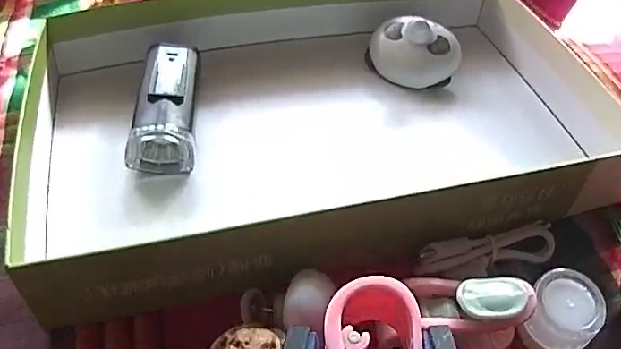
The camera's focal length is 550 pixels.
Operator: Looking at this photo, which side of the round pinkish ball holds the silver flashlight, left or right?
Robot: left
Operator: If I drag the silver flashlight straight away from the white round gadget, which way does it move in the image, right or left?
Robot: left
Operator: After mirroring the image horizontally, which of the two has the larger x coordinate, the white round gadget or the round pinkish ball?
Robot: the round pinkish ball
Operator: Suppose the gripper picks items starting from the bottom of the frame and working up. Which of the silver flashlight or the mint insert does it pick second?
Robot: the silver flashlight
Operator: In a camera frame with z pointing forward, is the z-offset from the white round gadget to the mint insert positive or negative?
Robot: negative
